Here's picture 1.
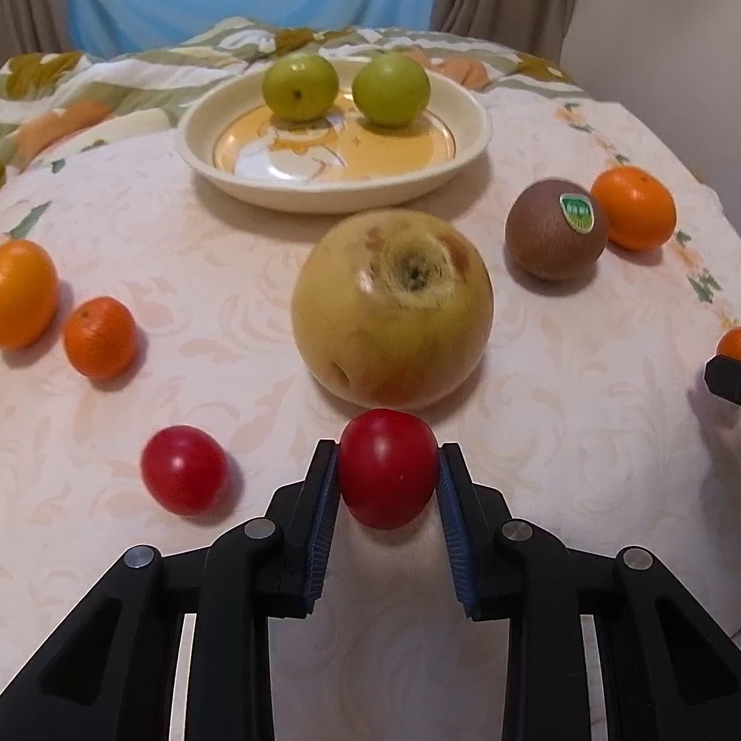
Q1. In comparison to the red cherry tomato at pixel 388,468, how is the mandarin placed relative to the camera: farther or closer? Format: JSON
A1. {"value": "farther"}

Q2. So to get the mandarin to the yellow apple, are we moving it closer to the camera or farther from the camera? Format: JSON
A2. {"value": "closer"}

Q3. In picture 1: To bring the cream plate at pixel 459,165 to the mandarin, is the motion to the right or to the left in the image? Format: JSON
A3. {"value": "right"}

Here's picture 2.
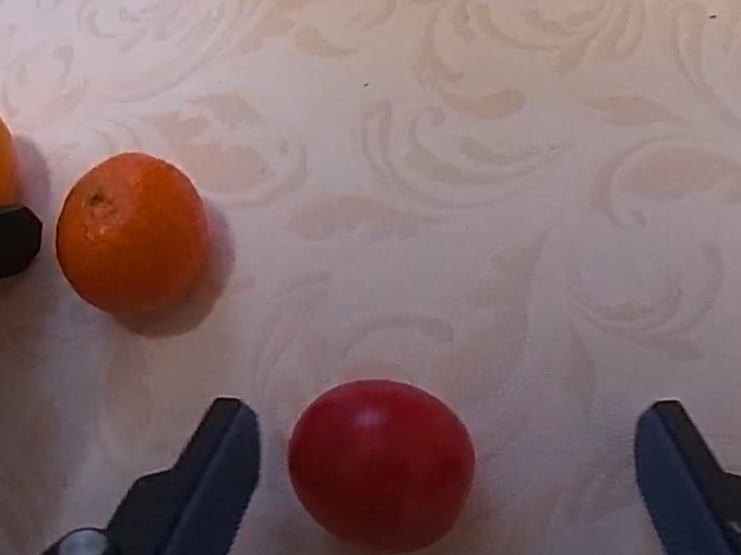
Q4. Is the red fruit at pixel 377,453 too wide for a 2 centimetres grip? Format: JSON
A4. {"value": true}

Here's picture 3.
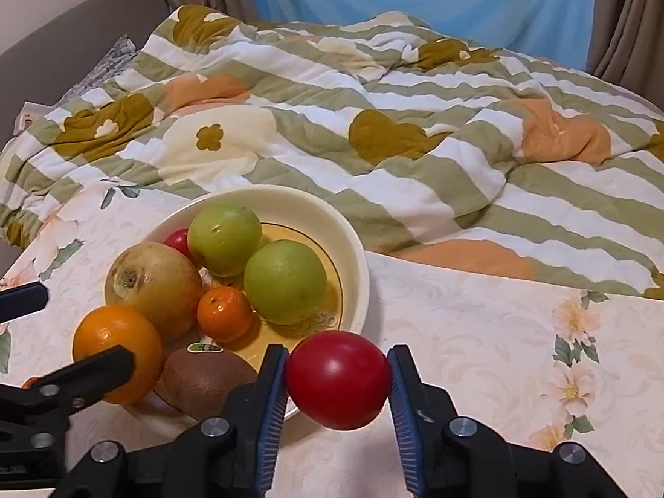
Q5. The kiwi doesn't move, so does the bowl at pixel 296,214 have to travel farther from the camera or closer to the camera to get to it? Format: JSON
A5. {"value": "closer"}

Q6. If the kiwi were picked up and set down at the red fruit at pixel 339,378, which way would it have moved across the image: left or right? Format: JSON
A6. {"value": "right"}

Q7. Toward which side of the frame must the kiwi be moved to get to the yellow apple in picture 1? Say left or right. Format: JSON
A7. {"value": "left"}

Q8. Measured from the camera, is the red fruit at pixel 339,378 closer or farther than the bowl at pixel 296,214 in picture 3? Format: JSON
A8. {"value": "closer"}

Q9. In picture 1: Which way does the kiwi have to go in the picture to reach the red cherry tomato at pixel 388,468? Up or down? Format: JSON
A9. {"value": "down"}

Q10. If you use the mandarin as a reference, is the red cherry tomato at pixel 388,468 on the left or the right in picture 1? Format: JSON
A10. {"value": "left"}

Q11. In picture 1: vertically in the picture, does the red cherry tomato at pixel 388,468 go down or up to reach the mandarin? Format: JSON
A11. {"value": "up"}

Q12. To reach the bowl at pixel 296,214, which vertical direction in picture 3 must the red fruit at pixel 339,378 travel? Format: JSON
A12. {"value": "up"}

